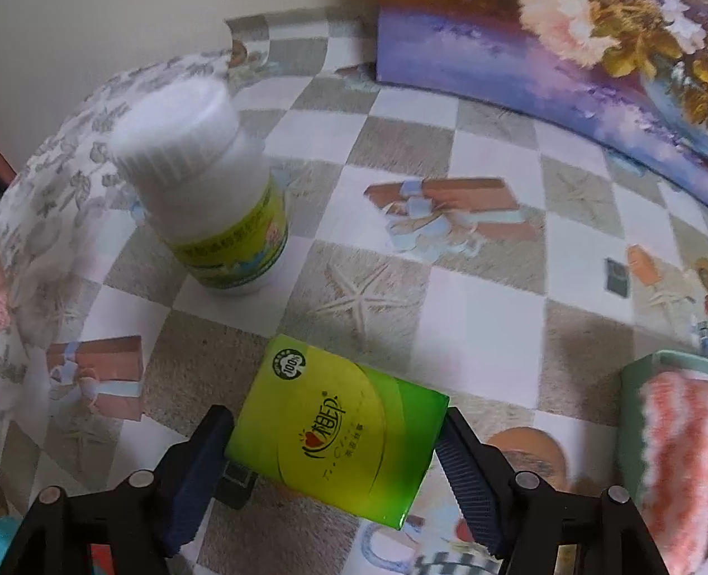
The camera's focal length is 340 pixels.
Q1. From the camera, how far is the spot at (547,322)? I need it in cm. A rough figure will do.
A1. 16 centimetres

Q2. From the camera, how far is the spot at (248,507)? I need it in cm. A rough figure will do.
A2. 13 centimetres

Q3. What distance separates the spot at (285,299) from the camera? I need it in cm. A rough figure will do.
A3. 17 centimetres

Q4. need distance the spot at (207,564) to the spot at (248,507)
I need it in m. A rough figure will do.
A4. 0.04 metres

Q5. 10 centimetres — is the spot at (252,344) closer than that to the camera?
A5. no

